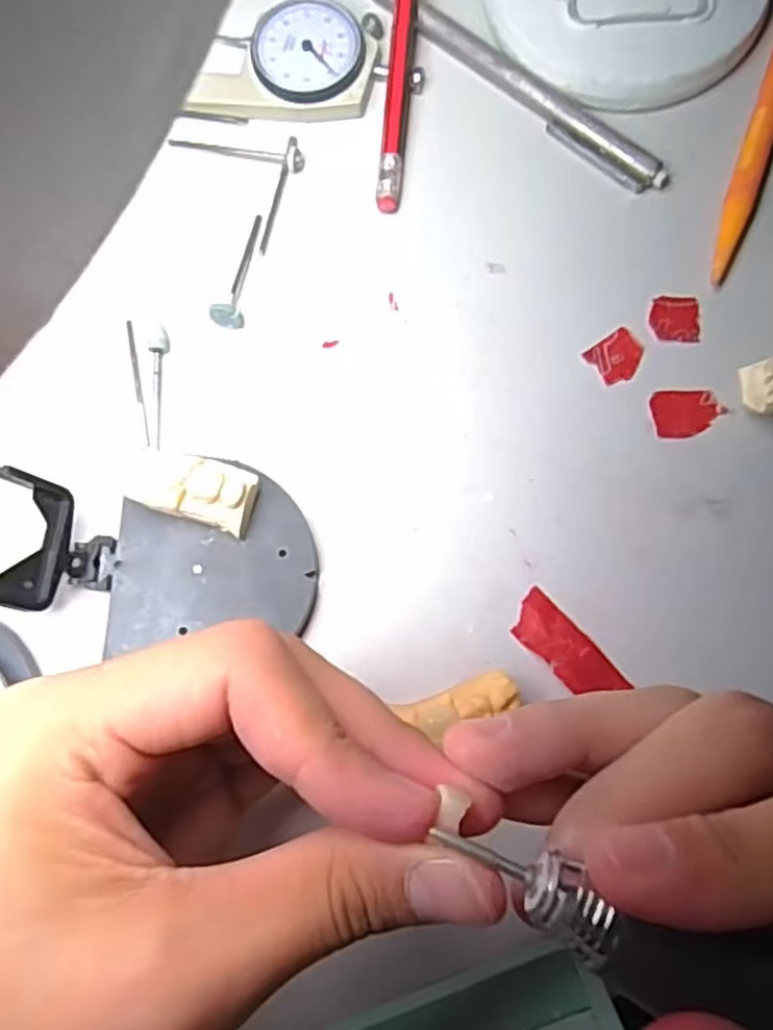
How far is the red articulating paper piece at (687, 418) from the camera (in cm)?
23.0
